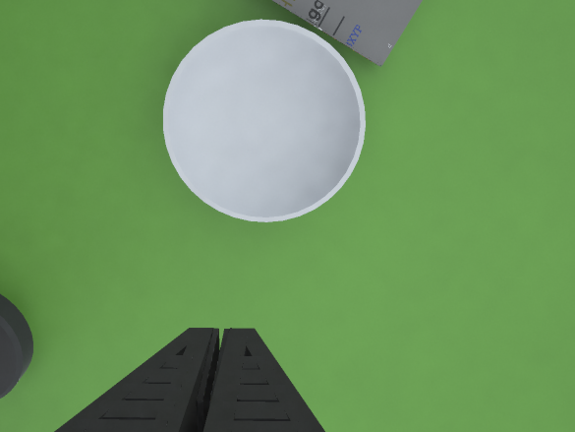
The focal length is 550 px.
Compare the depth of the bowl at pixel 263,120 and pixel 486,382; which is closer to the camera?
bowl at pixel 263,120
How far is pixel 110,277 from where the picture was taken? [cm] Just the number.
37.3
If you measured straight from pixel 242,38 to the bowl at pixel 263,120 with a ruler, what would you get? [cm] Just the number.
5.1
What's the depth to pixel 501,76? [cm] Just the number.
33.0
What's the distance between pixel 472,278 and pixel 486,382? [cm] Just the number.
8.5
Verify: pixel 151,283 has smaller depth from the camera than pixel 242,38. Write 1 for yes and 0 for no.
0
